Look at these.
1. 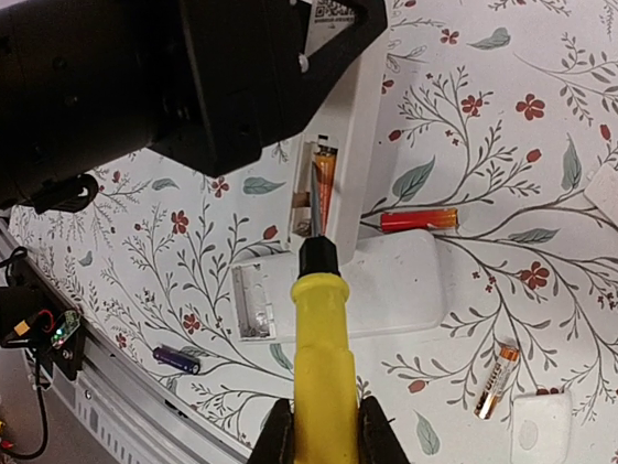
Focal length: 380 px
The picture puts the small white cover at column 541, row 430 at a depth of 16 centimetres.
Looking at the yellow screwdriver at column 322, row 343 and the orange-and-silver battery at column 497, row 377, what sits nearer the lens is the yellow screwdriver.
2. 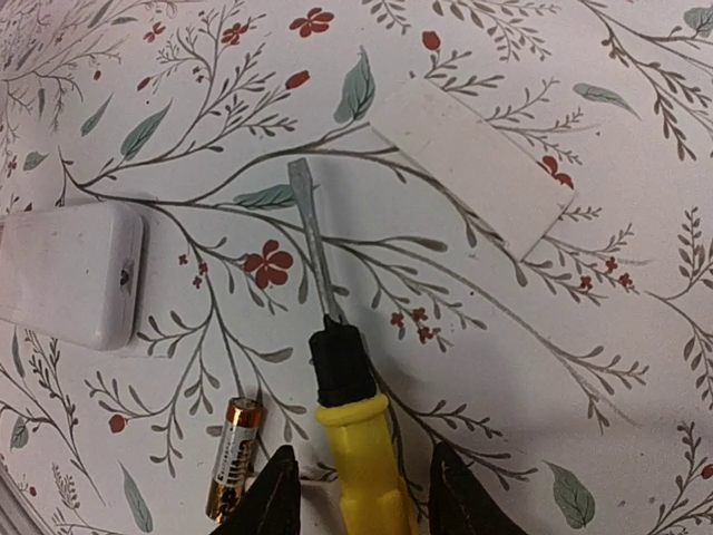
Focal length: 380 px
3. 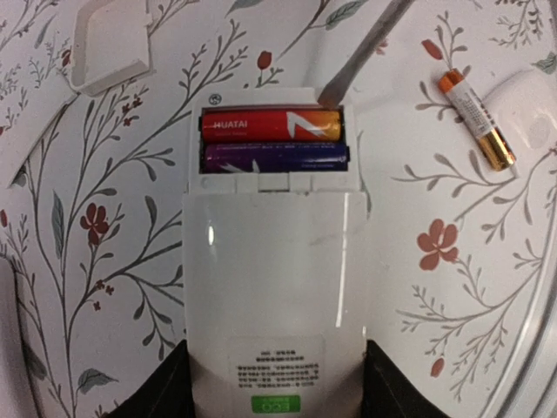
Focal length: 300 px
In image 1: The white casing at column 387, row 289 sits 19 centimetres from the camera.
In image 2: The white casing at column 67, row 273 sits 11 centimetres from the camera.
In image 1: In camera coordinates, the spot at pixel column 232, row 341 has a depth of 25 centimetres.
